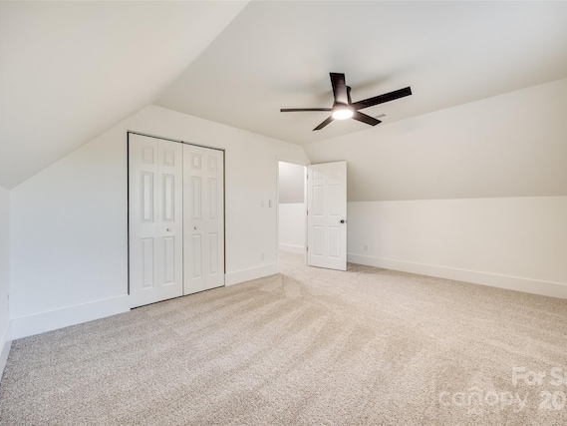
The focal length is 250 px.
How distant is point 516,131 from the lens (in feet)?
9.60

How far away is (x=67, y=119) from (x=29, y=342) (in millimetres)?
2056

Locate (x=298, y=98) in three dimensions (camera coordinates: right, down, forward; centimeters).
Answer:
(18, -129, 285)

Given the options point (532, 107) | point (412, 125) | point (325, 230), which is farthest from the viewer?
point (325, 230)

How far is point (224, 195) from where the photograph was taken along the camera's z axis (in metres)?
3.89

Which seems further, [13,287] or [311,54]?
[13,287]

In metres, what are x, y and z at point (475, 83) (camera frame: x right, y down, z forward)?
(1.97, -1.32, 2.48)

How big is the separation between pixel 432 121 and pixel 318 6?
250 cm

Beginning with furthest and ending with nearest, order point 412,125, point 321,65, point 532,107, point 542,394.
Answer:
point 412,125, point 532,107, point 321,65, point 542,394

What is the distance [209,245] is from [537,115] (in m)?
4.35

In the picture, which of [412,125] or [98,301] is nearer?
[98,301]

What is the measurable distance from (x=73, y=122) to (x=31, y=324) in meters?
2.01

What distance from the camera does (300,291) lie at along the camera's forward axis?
3.56 metres

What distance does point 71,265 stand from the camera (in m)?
2.70

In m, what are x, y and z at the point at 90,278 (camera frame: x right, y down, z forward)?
(-2.05, 0.70, 2.80)

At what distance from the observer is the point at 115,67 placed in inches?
55.4

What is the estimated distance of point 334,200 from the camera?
4776mm

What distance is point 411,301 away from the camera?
10.3ft

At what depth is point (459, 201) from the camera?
13.2 ft

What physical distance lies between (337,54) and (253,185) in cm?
254

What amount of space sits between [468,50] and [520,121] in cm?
156

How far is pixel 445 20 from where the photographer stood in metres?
1.66

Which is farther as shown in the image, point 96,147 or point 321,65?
point 96,147
